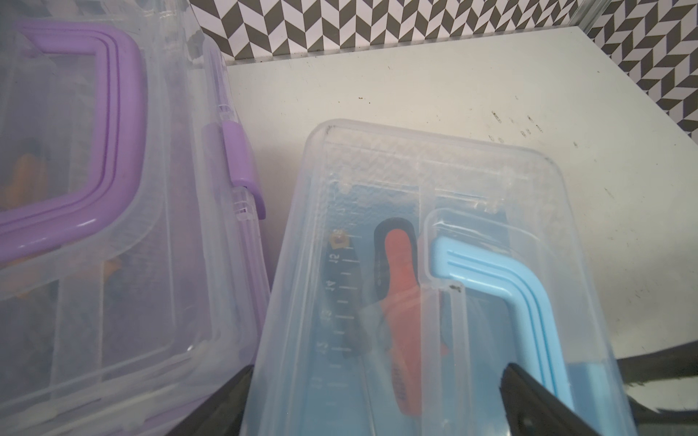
how far do the fingers have to go forward to get to the purple latch at (110, 184)
Round it.
Answer:
3 centimetres
Does the purple latch at (110, 184) lie left or right of the jaws?
Answer:
left
Before grasping, in my camera's picture, do I need to go up or down to point straight at the purple latch at (110, 184)?
Answer:
up
